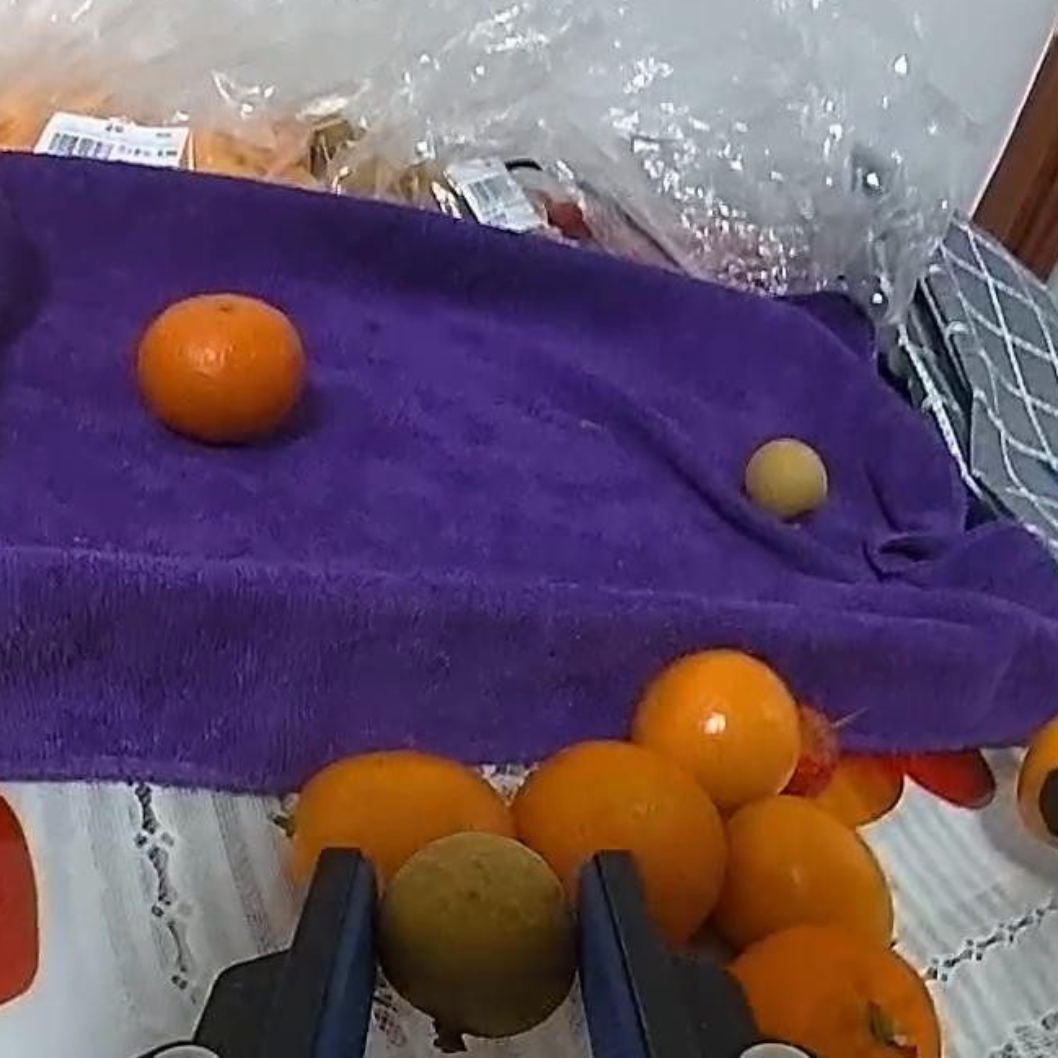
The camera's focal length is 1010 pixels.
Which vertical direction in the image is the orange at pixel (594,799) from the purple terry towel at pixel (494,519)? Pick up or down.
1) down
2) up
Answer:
1
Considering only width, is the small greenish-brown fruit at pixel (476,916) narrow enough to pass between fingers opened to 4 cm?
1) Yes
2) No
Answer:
1
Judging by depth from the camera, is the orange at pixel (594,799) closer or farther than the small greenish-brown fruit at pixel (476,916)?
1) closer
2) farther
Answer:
2
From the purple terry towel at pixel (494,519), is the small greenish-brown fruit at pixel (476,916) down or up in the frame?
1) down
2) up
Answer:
1
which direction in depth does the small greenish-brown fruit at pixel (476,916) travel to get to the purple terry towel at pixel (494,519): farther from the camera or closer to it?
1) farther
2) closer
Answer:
1
